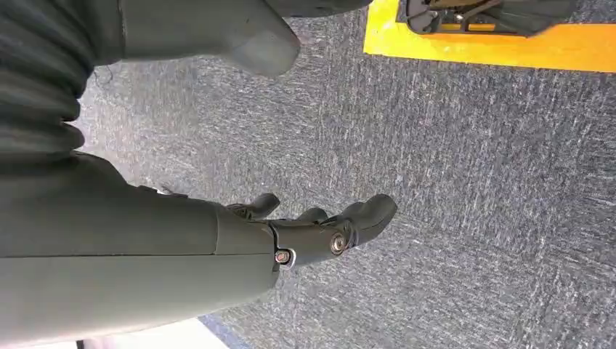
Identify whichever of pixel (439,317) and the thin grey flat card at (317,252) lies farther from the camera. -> Can't see any thin grey flat card
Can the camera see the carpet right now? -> Yes
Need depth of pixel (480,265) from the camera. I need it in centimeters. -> Roughly 55.3 cm
